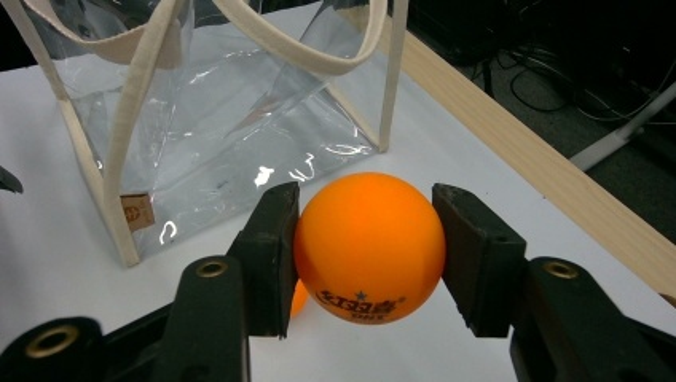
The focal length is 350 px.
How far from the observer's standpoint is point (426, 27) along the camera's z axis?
159.5cm

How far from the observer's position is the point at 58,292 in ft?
0.789

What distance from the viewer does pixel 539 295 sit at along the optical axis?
0.064 meters

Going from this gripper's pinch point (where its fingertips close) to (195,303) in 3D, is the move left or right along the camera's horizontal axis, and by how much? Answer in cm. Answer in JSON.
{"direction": "left", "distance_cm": 3.3}

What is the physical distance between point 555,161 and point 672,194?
4.192 ft

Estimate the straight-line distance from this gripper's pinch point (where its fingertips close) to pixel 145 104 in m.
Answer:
0.152

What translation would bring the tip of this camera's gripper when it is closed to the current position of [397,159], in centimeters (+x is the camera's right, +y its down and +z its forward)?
(5.2, -4.0, 23.5)

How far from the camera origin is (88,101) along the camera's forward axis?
340mm

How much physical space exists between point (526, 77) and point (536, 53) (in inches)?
8.17

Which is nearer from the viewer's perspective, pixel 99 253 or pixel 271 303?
pixel 271 303

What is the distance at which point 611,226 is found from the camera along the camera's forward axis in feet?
1.156

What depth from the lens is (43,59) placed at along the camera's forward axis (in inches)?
11.46

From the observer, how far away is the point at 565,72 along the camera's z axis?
157.2 centimetres

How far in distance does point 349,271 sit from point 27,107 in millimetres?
403

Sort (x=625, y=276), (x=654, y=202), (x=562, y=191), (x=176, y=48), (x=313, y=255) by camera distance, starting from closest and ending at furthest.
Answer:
(x=313, y=255), (x=176, y=48), (x=625, y=276), (x=562, y=191), (x=654, y=202)

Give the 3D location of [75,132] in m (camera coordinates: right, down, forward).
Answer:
(-0.238, -0.054, 0.313)

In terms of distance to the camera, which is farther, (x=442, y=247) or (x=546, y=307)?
(x=442, y=247)

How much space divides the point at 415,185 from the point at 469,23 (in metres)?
1.444

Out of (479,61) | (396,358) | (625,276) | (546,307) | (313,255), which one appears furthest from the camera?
(479,61)

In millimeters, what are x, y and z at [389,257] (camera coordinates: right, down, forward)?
(12, 15, 77)

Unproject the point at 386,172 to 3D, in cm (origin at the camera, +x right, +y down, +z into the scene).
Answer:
(4.8, -1.8, 33.5)

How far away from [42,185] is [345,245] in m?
0.323

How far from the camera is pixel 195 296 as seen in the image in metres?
0.061

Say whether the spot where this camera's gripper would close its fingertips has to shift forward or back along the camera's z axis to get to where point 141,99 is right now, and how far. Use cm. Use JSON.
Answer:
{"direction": "forward", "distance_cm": 7.3}

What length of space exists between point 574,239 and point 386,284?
0.315 m

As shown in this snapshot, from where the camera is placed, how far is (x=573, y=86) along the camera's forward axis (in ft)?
4.925

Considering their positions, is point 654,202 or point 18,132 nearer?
point 18,132
